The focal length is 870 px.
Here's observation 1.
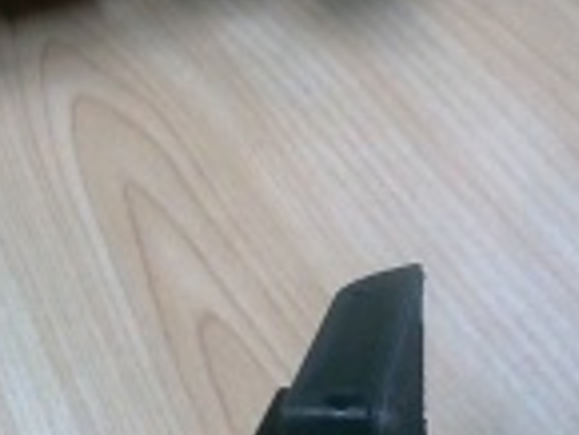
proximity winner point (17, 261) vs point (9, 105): point (17, 261)
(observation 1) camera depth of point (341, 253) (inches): 8.8
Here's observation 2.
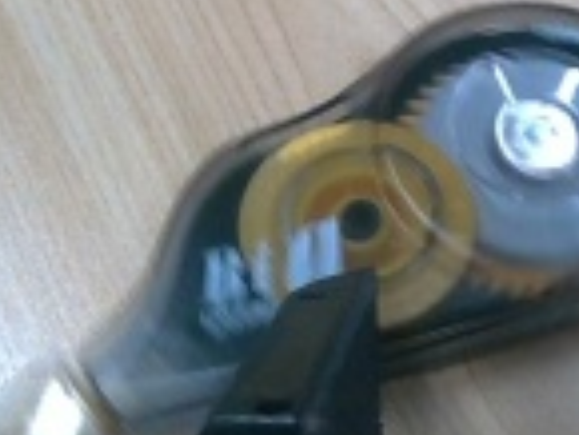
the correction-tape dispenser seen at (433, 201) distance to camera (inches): 4.5
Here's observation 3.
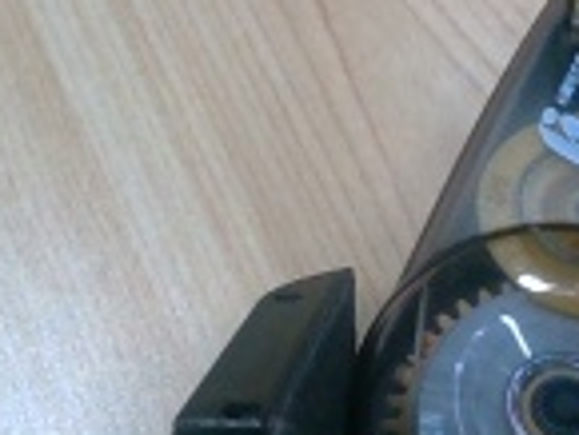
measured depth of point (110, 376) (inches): 4.6
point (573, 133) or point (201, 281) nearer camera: point (573, 133)
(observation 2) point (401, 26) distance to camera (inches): 5.8
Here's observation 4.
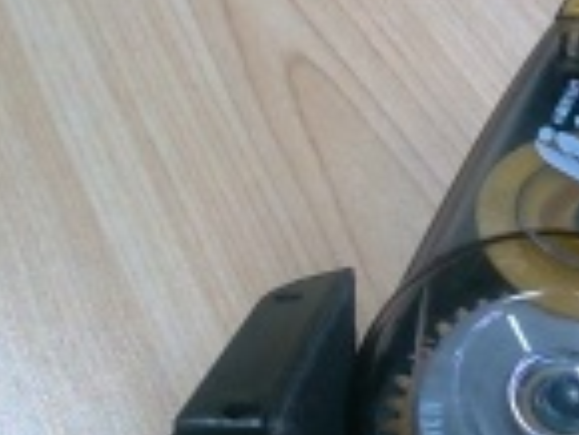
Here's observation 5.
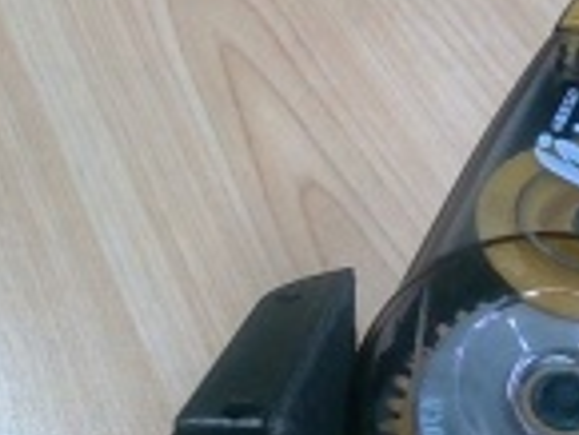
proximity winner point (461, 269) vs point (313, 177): point (461, 269)
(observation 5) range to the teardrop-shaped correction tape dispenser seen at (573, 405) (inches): 3.3
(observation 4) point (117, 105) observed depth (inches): 7.0
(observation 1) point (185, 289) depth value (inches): 8.8
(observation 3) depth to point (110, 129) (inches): 5.3
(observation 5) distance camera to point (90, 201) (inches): 8.1
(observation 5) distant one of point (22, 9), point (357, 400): point (22, 9)
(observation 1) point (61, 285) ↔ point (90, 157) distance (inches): 1.7
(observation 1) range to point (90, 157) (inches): 10.1
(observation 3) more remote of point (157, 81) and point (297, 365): point (157, 81)
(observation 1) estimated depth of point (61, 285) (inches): 9.0
